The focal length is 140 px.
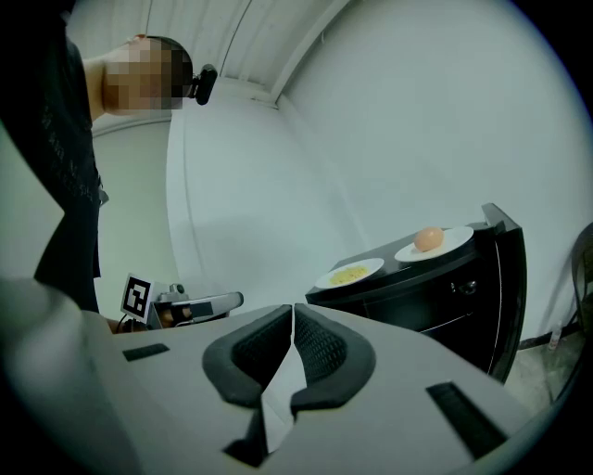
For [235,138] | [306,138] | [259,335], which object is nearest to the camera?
[259,335]

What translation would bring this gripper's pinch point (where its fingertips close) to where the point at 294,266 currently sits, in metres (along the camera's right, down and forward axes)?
(-0.008, 0.113, 0.648)

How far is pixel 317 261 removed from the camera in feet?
2.79

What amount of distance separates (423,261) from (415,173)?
70.1cm

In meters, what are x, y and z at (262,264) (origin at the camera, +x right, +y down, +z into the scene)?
(-0.167, 0.139, 0.664)

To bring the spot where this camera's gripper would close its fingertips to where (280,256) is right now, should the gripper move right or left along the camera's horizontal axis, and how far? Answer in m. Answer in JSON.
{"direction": "left", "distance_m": 0.081}

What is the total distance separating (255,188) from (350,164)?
2.158 ft

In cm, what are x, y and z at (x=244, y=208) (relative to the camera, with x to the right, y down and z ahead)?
(-28.1, -15.0, 71.1)

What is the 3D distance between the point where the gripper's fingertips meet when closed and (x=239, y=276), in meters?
0.56

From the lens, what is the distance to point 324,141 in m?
0.95

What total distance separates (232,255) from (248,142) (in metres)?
0.83

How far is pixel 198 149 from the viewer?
66.0 cm

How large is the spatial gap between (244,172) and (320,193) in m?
0.60

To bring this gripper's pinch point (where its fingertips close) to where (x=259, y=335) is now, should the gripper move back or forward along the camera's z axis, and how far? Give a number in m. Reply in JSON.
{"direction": "back", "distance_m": 0.038}

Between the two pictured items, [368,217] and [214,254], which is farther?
[368,217]

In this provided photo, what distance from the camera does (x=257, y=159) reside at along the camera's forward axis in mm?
871

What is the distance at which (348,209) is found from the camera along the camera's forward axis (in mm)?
960

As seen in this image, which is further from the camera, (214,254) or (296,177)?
(296,177)

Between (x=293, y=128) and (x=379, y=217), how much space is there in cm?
110.9

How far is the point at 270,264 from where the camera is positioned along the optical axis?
685mm

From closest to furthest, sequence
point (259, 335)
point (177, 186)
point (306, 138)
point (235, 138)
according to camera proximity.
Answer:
point (259, 335) → point (177, 186) → point (235, 138) → point (306, 138)

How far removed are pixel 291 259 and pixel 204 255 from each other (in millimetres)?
434

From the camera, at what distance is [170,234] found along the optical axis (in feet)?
1.58

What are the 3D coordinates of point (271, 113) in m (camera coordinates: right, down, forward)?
(-0.271, -1.287, 1.176)

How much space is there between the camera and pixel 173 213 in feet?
1.67

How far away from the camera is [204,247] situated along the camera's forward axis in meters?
0.55
